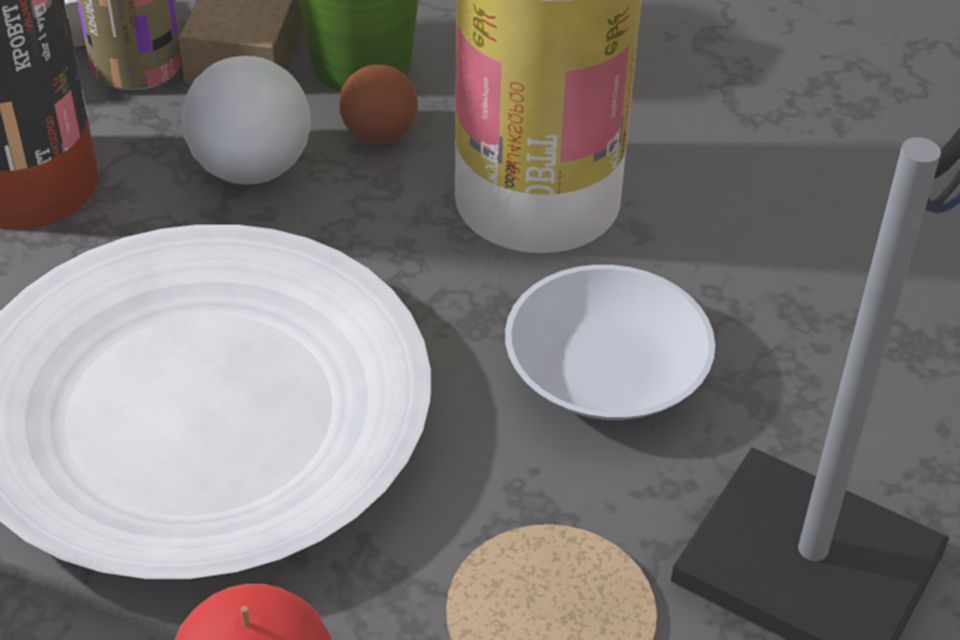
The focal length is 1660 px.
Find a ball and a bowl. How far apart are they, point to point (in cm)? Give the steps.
Ball: at (378, 104), depth ≈ 87.6 cm
Bowl: at (609, 341), depth ≈ 80.1 cm
Gap in the image plane ≈ 17.0 cm
Depth gap = 87.6 − 80.1 = 7.5 cm
Total distance = √(gap in the image plane² + depth gap²) = √(17.0² + 7.5²) = 18.6 cm
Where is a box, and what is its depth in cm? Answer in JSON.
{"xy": [239, 33], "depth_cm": 92.0}
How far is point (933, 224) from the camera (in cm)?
86.9
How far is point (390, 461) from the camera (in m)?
0.73
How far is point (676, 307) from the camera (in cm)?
80.2
